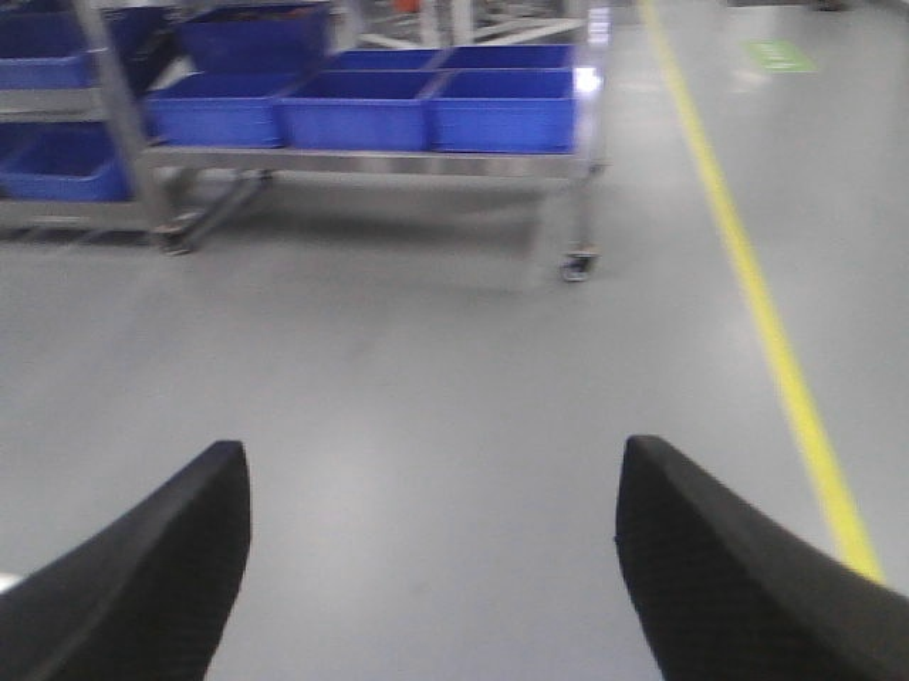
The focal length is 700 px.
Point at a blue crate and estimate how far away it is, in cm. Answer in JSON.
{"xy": [519, 112], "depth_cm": 198.8}
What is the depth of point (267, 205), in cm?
281.3
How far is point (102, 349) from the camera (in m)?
2.02
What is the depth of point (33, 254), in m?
2.58
